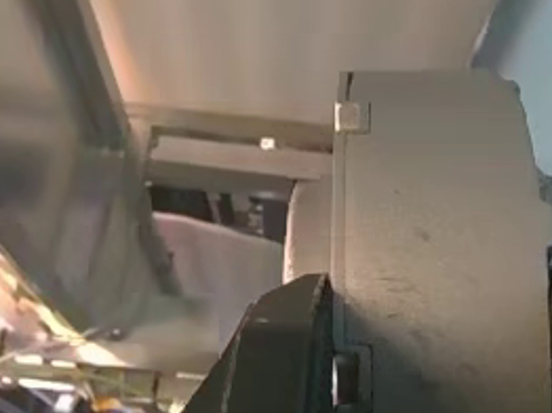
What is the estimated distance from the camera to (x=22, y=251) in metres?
0.768

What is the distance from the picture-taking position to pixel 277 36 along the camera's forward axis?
0.845 m

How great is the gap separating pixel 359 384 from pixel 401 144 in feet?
0.099

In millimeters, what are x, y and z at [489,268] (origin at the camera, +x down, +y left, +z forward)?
(7, -24, 93)

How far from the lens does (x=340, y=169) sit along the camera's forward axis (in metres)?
0.102

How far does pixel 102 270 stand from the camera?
3.191 ft

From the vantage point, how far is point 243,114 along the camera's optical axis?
96.2cm

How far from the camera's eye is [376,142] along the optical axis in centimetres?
10.4

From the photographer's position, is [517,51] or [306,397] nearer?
[306,397]

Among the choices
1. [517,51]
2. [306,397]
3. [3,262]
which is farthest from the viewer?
[3,262]

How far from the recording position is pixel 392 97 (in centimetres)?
10.9

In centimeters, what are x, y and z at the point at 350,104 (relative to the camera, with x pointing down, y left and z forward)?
(-1.3, -1.0, 10.8)

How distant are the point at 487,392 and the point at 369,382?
1.3cm

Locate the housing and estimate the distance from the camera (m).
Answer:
(439,390), 0.091 m

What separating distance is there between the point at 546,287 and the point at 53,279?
0.810 m

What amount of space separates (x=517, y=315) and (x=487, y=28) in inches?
28.49

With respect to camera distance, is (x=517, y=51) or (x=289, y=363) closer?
(x=289, y=363)

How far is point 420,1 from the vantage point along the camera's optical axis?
2.560 ft
